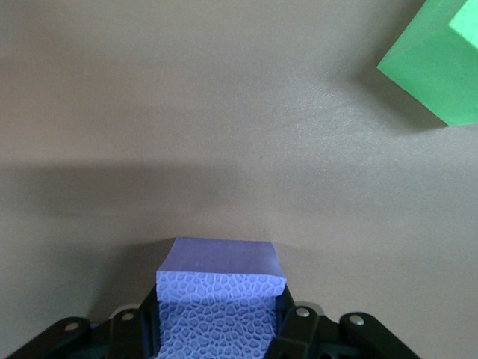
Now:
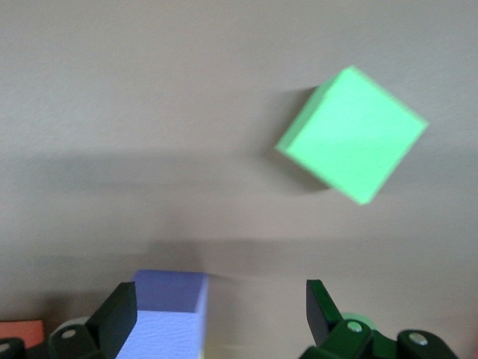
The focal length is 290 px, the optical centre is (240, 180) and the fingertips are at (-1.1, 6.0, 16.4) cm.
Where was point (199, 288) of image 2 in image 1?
[270, 253]
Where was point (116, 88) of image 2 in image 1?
out of view
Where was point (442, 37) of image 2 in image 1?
out of view
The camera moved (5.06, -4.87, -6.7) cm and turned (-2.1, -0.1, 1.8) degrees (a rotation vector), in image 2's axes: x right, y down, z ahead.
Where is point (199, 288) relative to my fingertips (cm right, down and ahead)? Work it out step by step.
In image 1: (270, 253)
Lens distortion: small
Corrected for the turn = (270, 253) rotated by (2.1, 0.1, -1.8) degrees = (272, 241)
Parallax in x = 272 - 199 = 73 px
Pixels from centre = 272 - 240 = 32 px
Depth = (focal length * move right - pixels from centre * move ahead) / parallax = (290 * 5.06 - 32 * (-6.7)) / 73 = (1467.4 - (-214.4)) / 73 = 1681.8 / 73 = 23.0 cm
Right of the camera = (x - centre x) * depth / focal length = (199 - 240) * 23.0 / 290 = -3.3 cm
Down from the camera = (y - centre y) * depth / focal length = (288 - 180) * 23.0 / 290 = 8.6 cm
Offset = (right, down, depth) - fingertips = (-3.3, 8.6, 23.0) - (-1.1, 6.0, 16.4) = (-2.2, 2.6, 6.6) cm
Between the fingers? no
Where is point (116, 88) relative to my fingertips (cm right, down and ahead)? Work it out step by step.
In image 1: out of view, so can't triangulate
Estimated depth ≈ 22.7 cm
Right of the camera = (x - centre x) * depth / focal length = (116 - 240) * 22.7 / 290 = -9.7 cm
Down from the camera = (y - centre y) * depth / focal length = (88 - 180) * 22.7 / 290 = -7.2 cm
Offset = (right, down, depth) - fingertips = (-9.7, -7.2, 22.7) - (-1.1, 6.0, 16.4) = (-8.6, -13.2, 6.3) cm
Between the fingers? no
